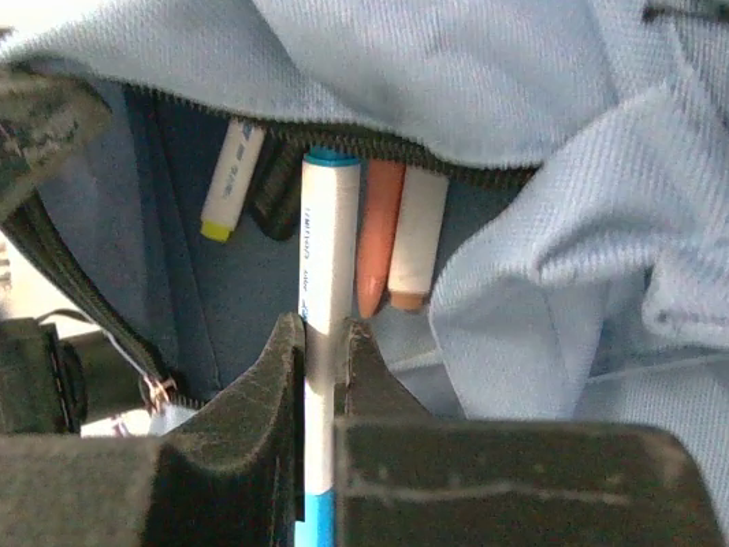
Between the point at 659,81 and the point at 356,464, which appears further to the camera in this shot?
the point at 659,81

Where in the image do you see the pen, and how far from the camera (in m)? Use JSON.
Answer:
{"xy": [326, 271], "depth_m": 0.134}

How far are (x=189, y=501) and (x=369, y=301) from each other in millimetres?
150

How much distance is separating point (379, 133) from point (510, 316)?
0.141 feet

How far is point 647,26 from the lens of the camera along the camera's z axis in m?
0.09

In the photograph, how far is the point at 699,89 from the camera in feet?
0.30

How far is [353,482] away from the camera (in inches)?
1.25

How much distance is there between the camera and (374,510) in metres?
0.03

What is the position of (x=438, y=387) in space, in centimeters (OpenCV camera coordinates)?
(2.2, 3.3, 17.6)

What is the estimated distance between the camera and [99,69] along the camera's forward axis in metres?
0.10

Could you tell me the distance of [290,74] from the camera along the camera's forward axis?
0.11 metres

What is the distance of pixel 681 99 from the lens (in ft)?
0.30

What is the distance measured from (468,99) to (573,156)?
19mm

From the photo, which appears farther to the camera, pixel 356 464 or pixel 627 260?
pixel 627 260

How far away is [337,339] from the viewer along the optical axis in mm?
120

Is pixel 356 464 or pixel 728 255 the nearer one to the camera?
pixel 356 464

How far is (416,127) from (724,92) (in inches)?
1.89

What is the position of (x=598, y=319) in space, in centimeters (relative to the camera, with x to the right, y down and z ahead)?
(4.7, 0.9, 12.0)
